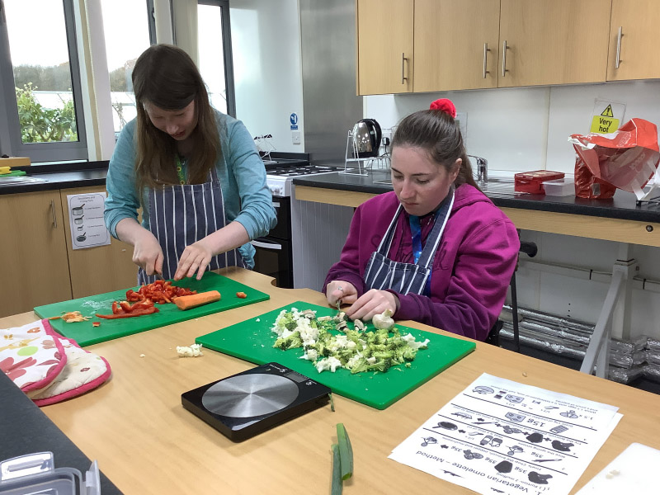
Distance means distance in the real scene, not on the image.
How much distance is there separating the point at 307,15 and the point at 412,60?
4.18 feet

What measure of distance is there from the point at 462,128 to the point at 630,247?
3.59 feet

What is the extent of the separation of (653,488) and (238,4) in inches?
183

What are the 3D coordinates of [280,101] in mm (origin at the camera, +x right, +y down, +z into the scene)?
(-385, -1149, 4309)

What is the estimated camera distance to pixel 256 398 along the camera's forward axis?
90 cm

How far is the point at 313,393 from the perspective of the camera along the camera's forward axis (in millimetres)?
909

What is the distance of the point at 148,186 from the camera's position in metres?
1.74

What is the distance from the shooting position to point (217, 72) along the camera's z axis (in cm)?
470

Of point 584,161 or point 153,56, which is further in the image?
point 584,161

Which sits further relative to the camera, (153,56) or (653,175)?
(653,175)

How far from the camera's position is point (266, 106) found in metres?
4.45

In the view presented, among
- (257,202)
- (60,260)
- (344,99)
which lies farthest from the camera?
(344,99)

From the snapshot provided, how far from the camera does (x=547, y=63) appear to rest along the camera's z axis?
247 centimetres

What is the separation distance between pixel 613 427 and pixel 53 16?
4.16m

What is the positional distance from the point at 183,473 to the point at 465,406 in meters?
0.45

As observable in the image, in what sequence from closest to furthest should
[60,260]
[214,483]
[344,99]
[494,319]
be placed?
[214,483] → [494,319] → [60,260] → [344,99]

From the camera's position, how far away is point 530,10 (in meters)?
2.47

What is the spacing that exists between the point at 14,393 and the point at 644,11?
2.45 m

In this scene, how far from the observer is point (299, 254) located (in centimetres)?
340

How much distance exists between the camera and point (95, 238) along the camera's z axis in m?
3.21

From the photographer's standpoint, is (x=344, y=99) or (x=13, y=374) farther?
(x=344, y=99)

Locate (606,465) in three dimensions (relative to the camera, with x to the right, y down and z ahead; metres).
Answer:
(0.37, 0.29, 0.74)

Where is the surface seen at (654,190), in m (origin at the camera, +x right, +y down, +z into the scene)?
(1.31, -0.23, 2.22)
